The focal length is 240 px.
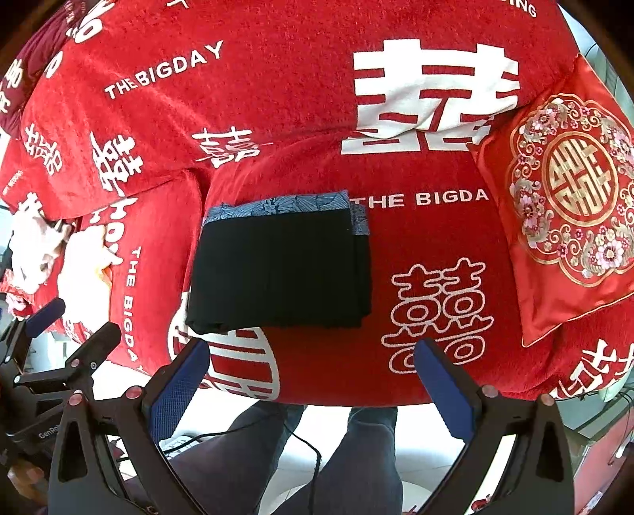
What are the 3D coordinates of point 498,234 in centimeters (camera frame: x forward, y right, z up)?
(32.5, 31.9, 6.0)

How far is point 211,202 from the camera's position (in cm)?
48.5

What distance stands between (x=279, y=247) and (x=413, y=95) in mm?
342

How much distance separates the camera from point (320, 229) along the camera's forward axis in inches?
12.69

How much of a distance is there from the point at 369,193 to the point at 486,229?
0.708 feet

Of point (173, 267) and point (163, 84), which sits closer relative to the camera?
point (163, 84)

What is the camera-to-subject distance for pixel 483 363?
0.298m

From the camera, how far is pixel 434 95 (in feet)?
0.985

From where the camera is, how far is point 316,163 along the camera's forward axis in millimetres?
434

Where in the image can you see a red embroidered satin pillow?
[571,214]

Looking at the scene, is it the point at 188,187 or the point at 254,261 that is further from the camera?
the point at 188,187

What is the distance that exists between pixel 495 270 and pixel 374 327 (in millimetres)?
224

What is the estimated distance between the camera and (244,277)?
32.8cm

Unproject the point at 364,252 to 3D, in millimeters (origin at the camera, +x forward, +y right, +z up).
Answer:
(324, 71, 22)

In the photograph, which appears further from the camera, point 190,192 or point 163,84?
point 190,192

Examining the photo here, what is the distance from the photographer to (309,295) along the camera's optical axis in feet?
0.993

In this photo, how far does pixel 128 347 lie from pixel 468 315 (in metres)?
0.706

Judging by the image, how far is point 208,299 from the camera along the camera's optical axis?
13.21 inches
